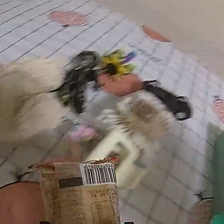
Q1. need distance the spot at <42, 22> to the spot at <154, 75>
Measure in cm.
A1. 20.3

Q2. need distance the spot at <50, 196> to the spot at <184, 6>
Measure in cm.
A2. 46.8

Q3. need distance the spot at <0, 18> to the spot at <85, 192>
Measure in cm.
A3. 35.5

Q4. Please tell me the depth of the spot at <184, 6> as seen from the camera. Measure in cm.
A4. 44.6

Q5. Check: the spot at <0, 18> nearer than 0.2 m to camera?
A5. nope

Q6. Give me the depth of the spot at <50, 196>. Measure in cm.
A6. 11.3

